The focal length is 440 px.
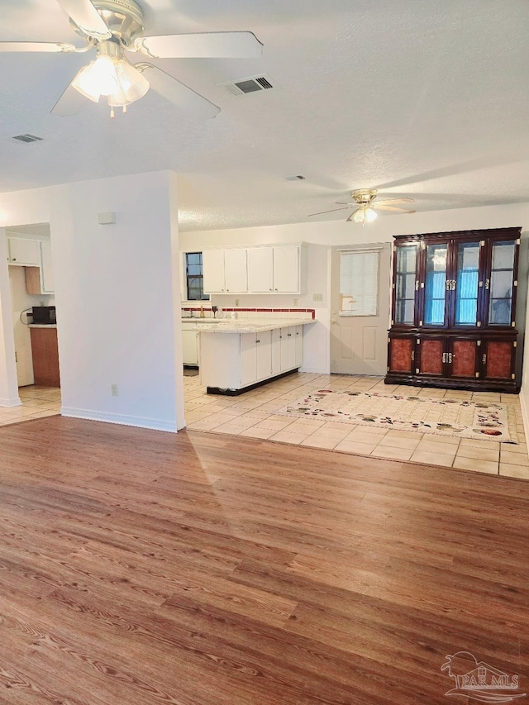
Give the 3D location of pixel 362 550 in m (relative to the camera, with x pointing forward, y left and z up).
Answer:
(2.29, -0.51, -1.03)

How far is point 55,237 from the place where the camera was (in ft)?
15.5

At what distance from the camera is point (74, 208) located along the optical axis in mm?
4570

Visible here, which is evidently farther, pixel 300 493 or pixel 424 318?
pixel 424 318

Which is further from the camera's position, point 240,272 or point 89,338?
point 240,272

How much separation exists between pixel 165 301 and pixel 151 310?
0.66 feet

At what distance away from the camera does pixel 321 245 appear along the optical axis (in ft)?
23.4

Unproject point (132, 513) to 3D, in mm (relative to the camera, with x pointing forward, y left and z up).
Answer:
(2705, 810, -990)

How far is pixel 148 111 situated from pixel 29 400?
4.33m

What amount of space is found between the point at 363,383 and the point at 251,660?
528 centimetres

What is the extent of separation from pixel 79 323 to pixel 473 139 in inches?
158

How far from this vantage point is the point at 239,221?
684cm

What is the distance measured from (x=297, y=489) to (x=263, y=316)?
4.89m

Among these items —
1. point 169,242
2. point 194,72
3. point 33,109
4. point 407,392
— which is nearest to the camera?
point 194,72

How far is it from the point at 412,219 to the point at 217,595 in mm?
5893

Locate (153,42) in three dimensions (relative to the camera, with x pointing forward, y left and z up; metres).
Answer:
(1.68, 0.42, 1.18)

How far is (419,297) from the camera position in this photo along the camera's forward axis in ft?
20.2

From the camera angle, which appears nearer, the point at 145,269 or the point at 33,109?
the point at 33,109

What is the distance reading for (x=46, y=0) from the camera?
1728 mm

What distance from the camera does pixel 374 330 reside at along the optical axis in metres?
7.00

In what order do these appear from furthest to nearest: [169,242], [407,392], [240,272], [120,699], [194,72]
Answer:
[240,272] > [407,392] > [169,242] > [194,72] > [120,699]

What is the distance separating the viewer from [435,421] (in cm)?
457

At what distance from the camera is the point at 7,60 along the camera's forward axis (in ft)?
6.94
